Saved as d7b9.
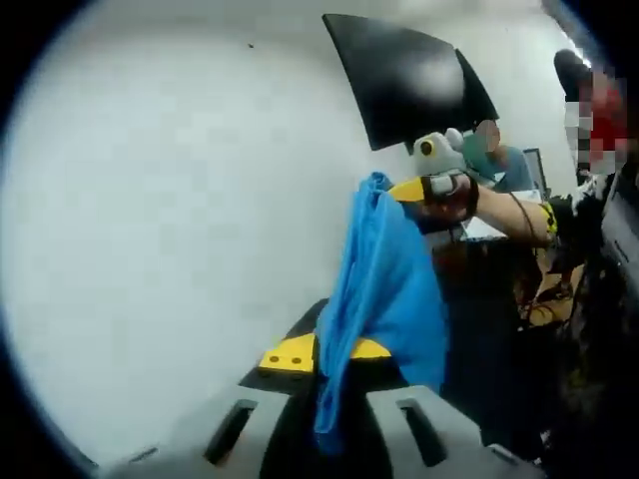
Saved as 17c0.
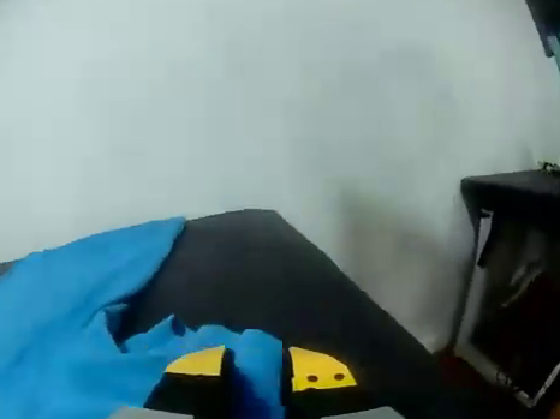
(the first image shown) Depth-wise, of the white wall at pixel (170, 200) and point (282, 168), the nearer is the white wall at pixel (170, 200).
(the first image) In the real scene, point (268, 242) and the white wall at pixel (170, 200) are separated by 385 mm, point to point.
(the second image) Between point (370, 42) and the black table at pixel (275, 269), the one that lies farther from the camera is point (370, 42).
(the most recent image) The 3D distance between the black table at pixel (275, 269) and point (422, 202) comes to 661 mm.
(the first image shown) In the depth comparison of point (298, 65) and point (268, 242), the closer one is point (268, 242).
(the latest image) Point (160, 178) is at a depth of 560 mm.
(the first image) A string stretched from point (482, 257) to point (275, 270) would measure 674 mm.
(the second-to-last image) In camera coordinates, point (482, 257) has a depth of 427 mm.
